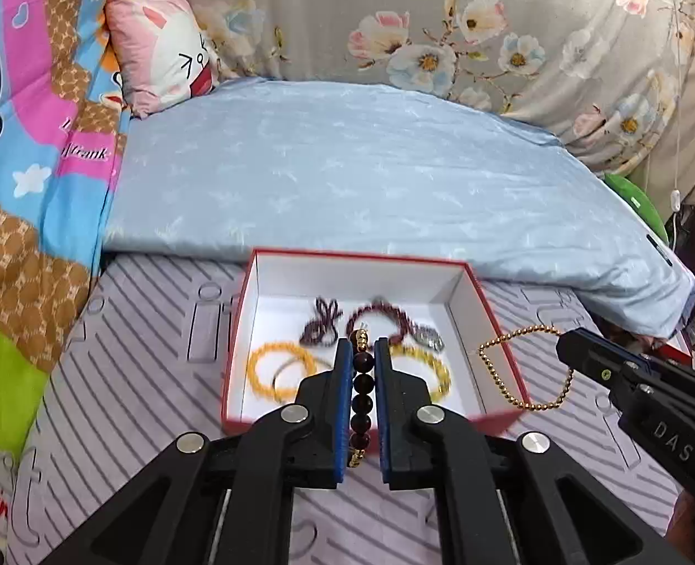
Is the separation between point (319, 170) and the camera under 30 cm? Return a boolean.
False
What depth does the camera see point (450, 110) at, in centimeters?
Close to 92.5 cm.
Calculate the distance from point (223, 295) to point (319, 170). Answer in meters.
About 0.275 m, straight-line.
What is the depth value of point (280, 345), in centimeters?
It's roughly 31.9 cm from the lens.
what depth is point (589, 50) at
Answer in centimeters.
72.4 cm or so.
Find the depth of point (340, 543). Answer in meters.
Approximately 0.196 m.
